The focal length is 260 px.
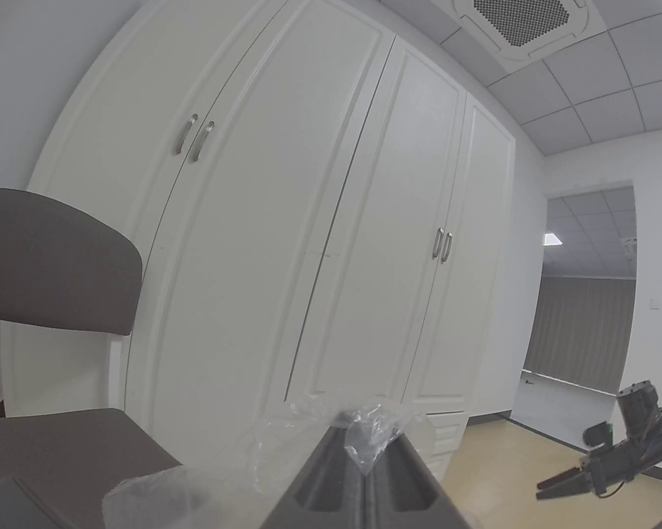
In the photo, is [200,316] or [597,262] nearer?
[200,316]

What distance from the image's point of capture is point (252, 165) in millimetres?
608

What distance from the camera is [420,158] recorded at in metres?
0.800

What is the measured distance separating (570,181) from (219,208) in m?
3.138

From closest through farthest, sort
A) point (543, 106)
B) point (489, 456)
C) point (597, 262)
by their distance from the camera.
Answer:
point (489, 456), point (543, 106), point (597, 262)

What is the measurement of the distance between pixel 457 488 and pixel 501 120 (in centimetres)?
286.3

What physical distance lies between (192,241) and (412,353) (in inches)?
28.11

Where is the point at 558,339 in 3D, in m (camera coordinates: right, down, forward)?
(5.536, 1.792, 4.635)

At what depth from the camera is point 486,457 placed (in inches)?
46.43

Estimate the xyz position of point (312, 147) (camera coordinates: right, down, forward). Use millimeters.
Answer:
(-56, -316, 665)

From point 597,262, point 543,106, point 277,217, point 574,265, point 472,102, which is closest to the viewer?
point 277,217

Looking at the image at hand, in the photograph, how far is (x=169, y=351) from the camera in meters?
0.529

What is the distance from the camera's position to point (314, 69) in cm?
66.6

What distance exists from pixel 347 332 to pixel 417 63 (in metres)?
1.019

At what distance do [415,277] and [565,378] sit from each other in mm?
6725

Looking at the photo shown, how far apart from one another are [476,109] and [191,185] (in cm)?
115.0

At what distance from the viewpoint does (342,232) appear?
0.694m

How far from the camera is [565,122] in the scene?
1.682 m

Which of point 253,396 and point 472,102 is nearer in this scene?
point 253,396

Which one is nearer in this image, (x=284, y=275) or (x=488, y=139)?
(x=284, y=275)

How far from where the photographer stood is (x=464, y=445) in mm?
1348

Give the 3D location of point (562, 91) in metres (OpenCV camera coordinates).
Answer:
(1.923, -1.560, 1.417)

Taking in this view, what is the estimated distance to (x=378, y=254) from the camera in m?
0.736
